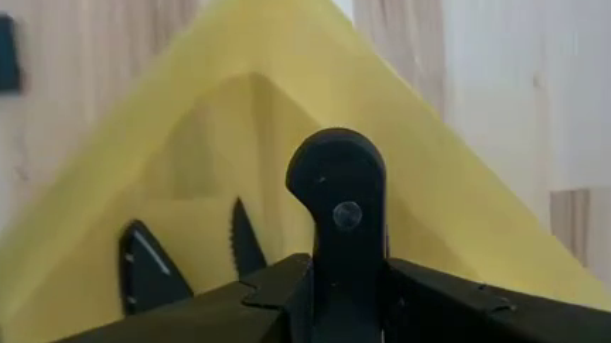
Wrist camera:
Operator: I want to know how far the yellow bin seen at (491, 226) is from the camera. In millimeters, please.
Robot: approx. 203 millimeters
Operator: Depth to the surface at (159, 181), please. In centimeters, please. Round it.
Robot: approx. 17 centimeters
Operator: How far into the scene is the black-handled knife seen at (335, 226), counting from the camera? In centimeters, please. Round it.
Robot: approx. 10 centimeters
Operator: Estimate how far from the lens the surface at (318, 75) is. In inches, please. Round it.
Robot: approx. 7 inches
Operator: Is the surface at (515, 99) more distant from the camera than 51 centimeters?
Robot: no
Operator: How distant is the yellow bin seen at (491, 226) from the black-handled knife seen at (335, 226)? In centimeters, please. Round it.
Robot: approx. 13 centimeters
